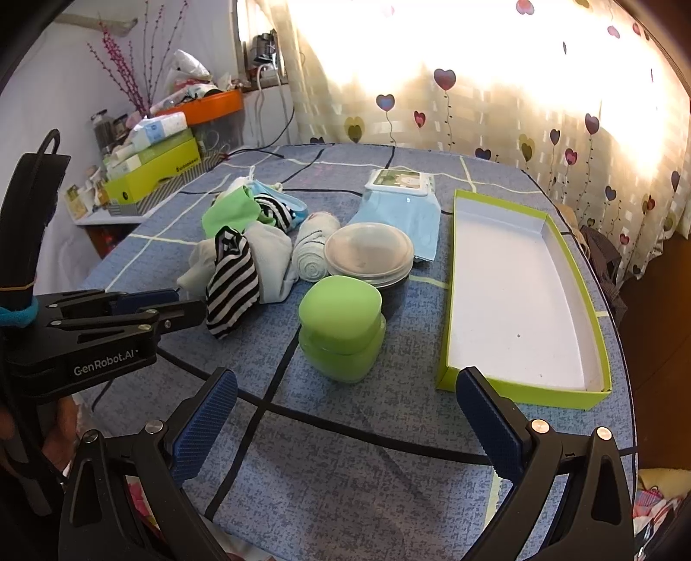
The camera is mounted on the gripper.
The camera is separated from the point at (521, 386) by 14.3 cm.
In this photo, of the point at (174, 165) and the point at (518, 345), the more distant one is the point at (174, 165).
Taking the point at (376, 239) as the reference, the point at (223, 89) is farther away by 37.2 cm.
